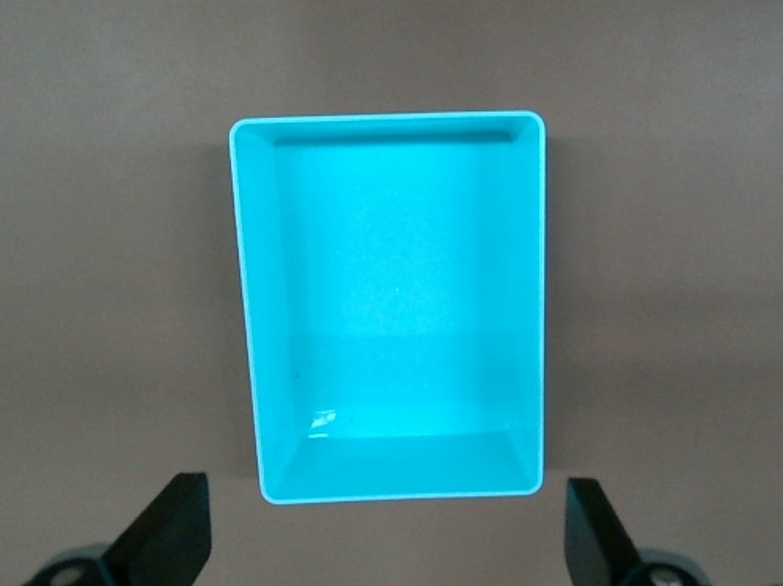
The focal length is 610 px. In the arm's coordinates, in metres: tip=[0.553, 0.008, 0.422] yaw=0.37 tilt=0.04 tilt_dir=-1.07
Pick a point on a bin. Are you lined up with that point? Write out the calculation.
Bin: at (249, 300)
Spot straight below the gripper: (415, 263)
Offset right in the image ≈ -0.132 m
Offset up in the image ≈ -0.014 m
Image right, in the arm's axes = (cos(yaw), sin(yaw)) = (cos(0.37), sin(0.37)) = (0.932, 0.362)
Image up, in the arm's axes = (-sin(yaw), cos(yaw)) = (-0.362, 0.932)
Move = offset right · image right + offset up · image up = -0.132 · (0.932, 0.362) + (-0.014) · (-0.362, 0.932) = (-0.118, -0.061) m
Target = tip + move = (0.553, 0.008) + (-0.118, -0.061) = (0.435, -0.053) m
Distance to move = √((-0.118)² + (-0.061)²) = 0.133 m
Lined up (within 0.02 m)? 0.133 ≥ 0.02, so no
